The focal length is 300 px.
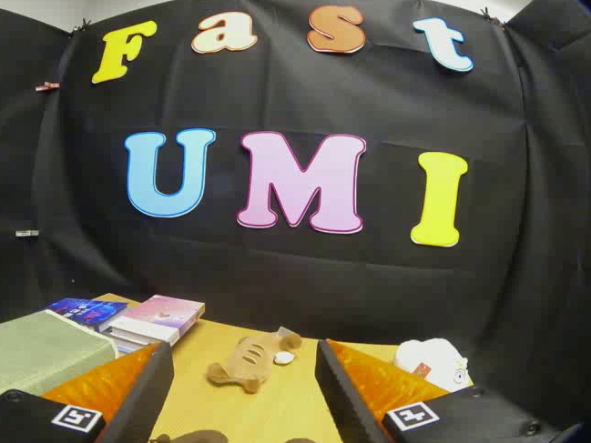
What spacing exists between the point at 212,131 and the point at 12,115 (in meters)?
0.92

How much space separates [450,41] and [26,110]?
66.95 inches

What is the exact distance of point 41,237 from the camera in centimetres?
91.0

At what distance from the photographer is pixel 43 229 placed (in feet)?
2.99

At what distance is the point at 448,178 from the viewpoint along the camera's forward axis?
2.585 feet

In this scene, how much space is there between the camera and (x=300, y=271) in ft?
2.76

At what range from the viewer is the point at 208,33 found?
2.708ft

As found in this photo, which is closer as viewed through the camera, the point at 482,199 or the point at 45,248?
the point at 482,199

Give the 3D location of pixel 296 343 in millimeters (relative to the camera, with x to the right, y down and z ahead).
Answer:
(10, 318, 630)

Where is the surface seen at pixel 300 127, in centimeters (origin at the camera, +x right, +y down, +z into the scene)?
(2.2, -30.7, 81.7)

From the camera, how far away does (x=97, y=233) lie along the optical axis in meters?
0.93

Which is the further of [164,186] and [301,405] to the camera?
[164,186]

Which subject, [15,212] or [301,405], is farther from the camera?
[15,212]

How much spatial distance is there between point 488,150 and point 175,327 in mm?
1030

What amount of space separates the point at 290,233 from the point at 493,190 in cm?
65.1

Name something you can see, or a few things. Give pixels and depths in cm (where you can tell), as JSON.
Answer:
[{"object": "green-grey storage box", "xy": [25, 357]}, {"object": "white plush toy", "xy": [433, 363], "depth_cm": 43.7}, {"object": "tan plush toy", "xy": [248, 363], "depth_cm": 51.9}]

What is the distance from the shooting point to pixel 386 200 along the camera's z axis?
2.650ft

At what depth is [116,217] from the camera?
910 mm
